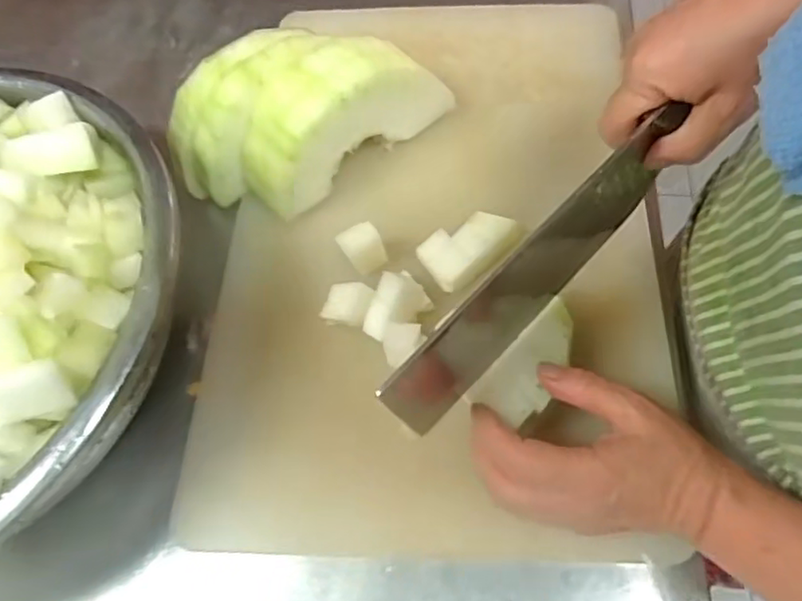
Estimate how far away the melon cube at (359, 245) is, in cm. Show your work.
Endpoints: (351, 226), (378, 273)
Actual size ~ 3.7 cm
Size in the image = sqrt((378 - 351)**2 + (273 - 226)**2) = 54 px
Focal length ~ 640 px
Depth = focal length * actual size / size in the image = 640 * 3.7 / 54 = 43.9 cm
